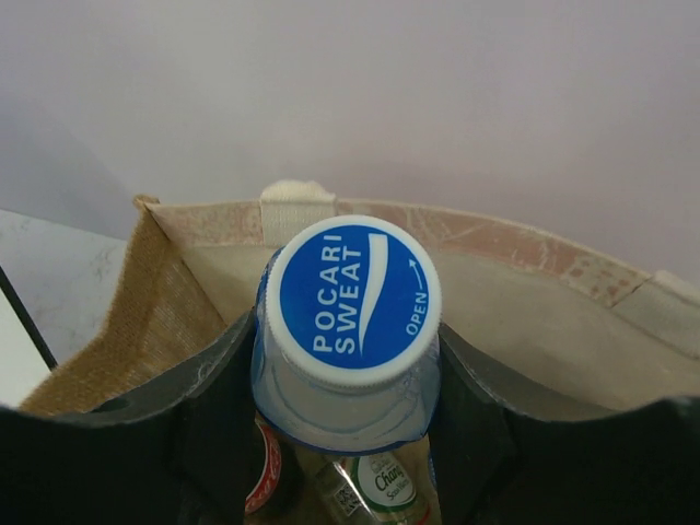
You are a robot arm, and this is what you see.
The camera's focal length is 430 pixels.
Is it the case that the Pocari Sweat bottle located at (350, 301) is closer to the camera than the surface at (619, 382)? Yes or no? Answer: Yes.
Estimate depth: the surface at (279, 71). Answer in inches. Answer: Its depth is about 9.8 inches.
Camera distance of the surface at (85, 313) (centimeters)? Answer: Estimated at 47.4 centimeters.
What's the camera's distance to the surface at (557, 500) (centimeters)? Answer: About 5.7 centimeters from the camera.
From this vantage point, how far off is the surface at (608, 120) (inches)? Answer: Maybe 8.3 inches.
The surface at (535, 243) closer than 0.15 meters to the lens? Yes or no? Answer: No.
